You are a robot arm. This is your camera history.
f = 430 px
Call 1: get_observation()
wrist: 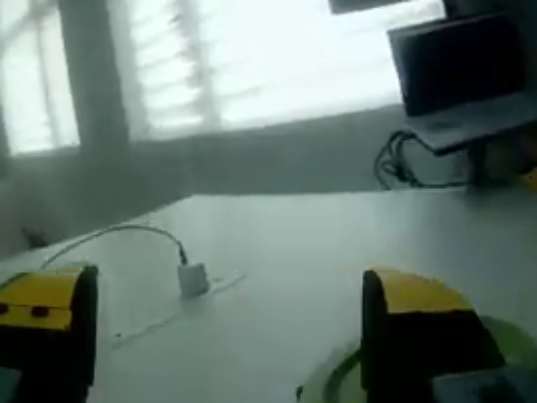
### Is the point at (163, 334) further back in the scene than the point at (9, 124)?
no

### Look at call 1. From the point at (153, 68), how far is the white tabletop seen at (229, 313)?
176.5 centimeters

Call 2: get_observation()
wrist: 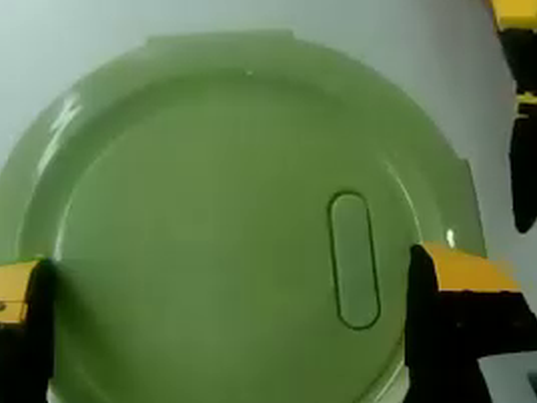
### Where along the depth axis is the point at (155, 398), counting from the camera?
11.5 centimeters

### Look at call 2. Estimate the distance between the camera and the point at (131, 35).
21.6 centimeters

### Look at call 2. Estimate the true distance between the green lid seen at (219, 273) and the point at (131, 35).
15.9 centimeters

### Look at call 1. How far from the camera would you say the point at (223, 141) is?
188.9 centimeters

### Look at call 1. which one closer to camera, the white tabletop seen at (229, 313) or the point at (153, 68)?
the white tabletop seen at (229, 313)

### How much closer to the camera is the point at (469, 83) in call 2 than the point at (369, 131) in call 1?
123.1 centimeters

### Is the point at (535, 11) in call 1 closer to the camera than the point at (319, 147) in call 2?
no

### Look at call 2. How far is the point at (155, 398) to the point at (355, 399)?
5.8 centimeters

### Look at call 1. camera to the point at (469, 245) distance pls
58.8 centimeters

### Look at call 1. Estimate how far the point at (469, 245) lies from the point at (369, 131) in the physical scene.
92.5 centimeters

